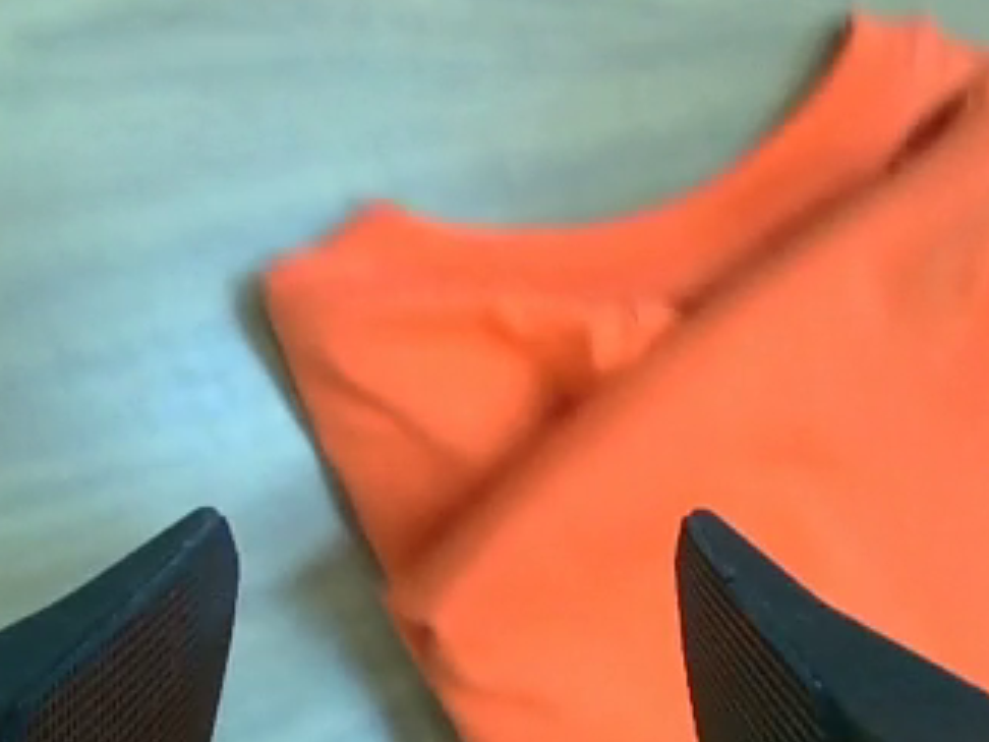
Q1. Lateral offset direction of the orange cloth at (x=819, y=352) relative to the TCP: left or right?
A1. That's right.

